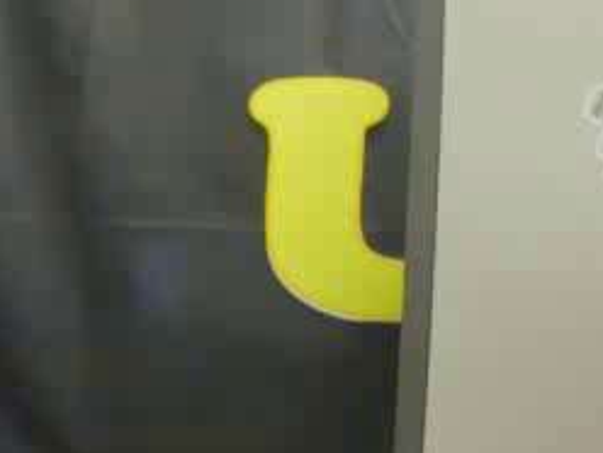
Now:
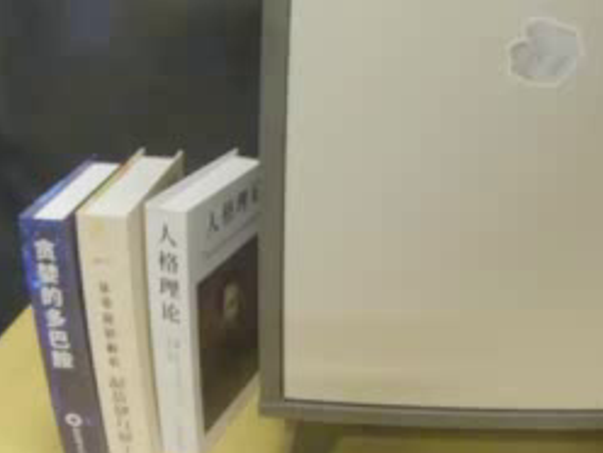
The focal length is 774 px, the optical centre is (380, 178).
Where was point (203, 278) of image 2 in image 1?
out of view
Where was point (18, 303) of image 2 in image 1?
out of view
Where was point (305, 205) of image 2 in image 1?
out of view
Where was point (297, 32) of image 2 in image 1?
out of view
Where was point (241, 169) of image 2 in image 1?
out of view
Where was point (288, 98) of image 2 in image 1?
out of view
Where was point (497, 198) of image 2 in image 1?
out of view
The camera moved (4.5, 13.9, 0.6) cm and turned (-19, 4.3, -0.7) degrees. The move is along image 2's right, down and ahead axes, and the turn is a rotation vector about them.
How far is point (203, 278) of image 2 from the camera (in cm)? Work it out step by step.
In image 1: out of view, so can't triangulate
Estimated depth ≈ 59.4 cm
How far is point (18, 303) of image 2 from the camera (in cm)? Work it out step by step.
In image 1: out of view, so can't triangulate
Estimated depth ≈ 95.3 cm
